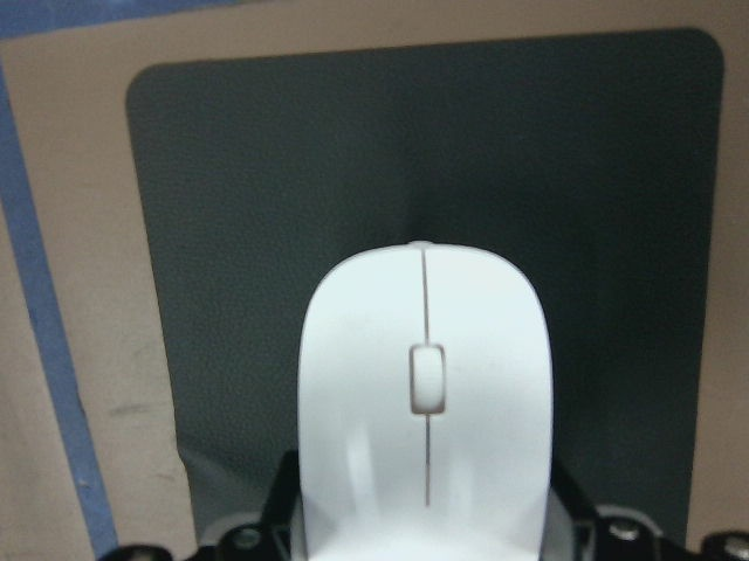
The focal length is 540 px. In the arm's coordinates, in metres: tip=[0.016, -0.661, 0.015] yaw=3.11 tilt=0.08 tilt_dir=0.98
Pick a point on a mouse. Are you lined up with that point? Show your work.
Mouse: pixel (425, 420)
Spot straight below the gripper: (418, 479)
Offset right in the picture ≈ 0.001 m
Offset up in the picture ≈ 0.031 m
Picture right, in the arm's axes = (cos(yaw), sin(yaw)) = (cos(3.11), sin(3.11)) = (-1.000, 0.032)
Picture up, in the arm's axes = (-sin(yaw), cos(yaw)) = (-0.032, -1.000)
Move = offset right × picture right + offset up × picture up = 0.001 × (-1.000, 0.032) + 0.031 × (-0.032, -1.000) = (-0.002, -0.031) m
New position = tip + move = (0.016, -0.661) + (-0.002, -0.031) = (0.014, -0.692) m
Distance to move = √((-0.002)² + (-0.031)²) = 0.031 m
Lined up (within 0.02 m)? 0.031 ≥ 0.02, so no
